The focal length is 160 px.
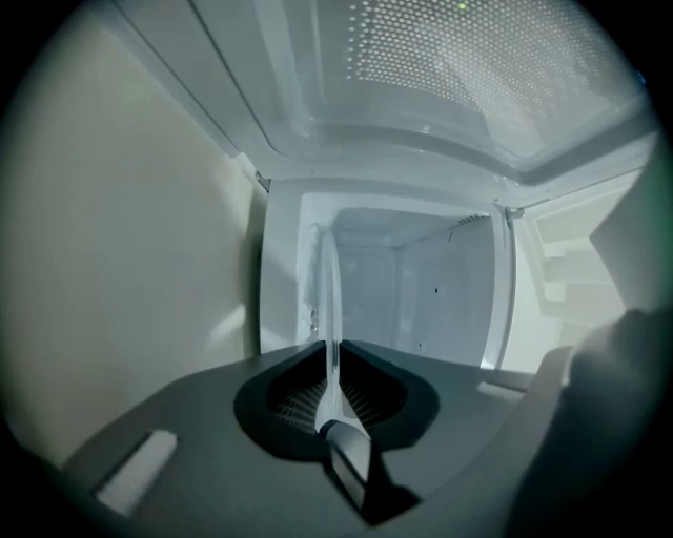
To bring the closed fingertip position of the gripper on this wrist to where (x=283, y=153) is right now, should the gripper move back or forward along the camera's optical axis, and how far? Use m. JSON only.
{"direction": "back", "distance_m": 0.023}

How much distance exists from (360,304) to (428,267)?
155mm

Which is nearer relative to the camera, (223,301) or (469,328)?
(223,301)

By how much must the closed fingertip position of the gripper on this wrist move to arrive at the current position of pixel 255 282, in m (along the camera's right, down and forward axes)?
(-0.076, -0.041, 0.015)

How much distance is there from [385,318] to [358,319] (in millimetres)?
60

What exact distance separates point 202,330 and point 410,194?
0.173 meters

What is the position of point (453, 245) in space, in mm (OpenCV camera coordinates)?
(151, -28, 176)

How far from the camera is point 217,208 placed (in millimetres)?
77

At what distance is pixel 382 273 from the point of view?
0.328m

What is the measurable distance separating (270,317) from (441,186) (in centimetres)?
16.5

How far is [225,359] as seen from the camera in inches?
3.36

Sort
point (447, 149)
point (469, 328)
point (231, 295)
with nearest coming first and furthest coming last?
1. point (447, 149)
2. point (231, 295)
3. point (469, 328)

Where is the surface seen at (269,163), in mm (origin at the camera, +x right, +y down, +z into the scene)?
(-46, -72, 94)

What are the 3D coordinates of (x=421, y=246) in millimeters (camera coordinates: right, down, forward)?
(151, -37, 262)

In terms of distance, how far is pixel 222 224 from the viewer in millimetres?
84

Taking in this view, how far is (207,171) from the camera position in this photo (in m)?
0.064

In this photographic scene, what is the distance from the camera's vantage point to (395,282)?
12.81 inches

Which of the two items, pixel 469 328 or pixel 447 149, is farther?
pixel 469 328

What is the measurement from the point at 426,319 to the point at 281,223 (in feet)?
0.849

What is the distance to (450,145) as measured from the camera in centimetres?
6.7

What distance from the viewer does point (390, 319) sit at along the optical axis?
1.070 ft

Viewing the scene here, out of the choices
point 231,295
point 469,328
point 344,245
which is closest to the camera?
point 231,295

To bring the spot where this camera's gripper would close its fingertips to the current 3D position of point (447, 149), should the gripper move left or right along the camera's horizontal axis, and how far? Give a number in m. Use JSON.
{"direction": "right", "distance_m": 0.059}

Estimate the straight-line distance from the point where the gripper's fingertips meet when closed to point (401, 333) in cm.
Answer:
25.3

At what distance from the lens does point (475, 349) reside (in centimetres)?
12.4

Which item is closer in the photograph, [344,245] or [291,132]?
[291,132]

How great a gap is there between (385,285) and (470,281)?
189 millimetres
